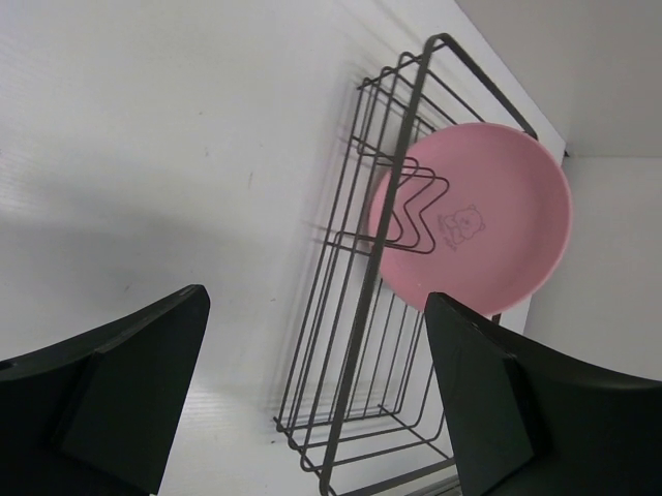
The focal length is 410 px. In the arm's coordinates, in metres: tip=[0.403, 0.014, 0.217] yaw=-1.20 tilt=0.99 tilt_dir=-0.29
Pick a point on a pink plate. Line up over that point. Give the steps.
Pink plate: pixel (494, 242)
Where the gripper would land: (133, 240)
Error right in the image ≈ 0.292 m
Error up in the image ≈ -0.013 m
Image right, in the arm's axes = (cos(yaw), sin(yaw)) = (cos(-1.20), sin(-1.20)) = (0.362, -0.932)
Image up, in the arm's axes = (-sin(yaw), cos(yaw)) = (0.932, 0.362)
Move = error right × image right + error up × image up = 0.292 × (0.362, -0.932) + (-0.013) × (0.932, 0.362) = (0.094, -0.277) m
New position = tip + move = (0.403, 0.014) + (0.094, -0.277) = (0.497, -0.263) m
Distance to move = √(0.094² + (-0.277)²) = 0.293 m
Lined up already (within 0.02 m)? 0.293 ≥ 0.02, so no
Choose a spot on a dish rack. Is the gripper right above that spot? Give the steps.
Dish rack: pixel (359, 417)
Where the gripper would land: (133, 240)
Error right in the image ≈ 0.244 m
Error up in the image ≈ -0.240 m
Image right, in the arm's axes = (cos(yaw), sin(yaw)) = (cos(-1.20), sin(-1.20)) = (0.362, -0.932)
Image up, in the arm's axes = (-sin(yaw), cos(yaw)) = (0.932, 0.362)
Move = error right × image right + error up × image up = 0.244 × (0.362, -0.932) + (-0.240) × (0.932, 0.362) = (-0.135, -0.314) m
New position = tip + move = (0.403, 0.014) + (-0.135, -0.314) = (0.268, -0.300) m
Distance to move = √((-0.135)² + (-0.314)²) = 0.342 m
Lined up (within 0.02 m)? 0.342 ≥ 0.02, so no
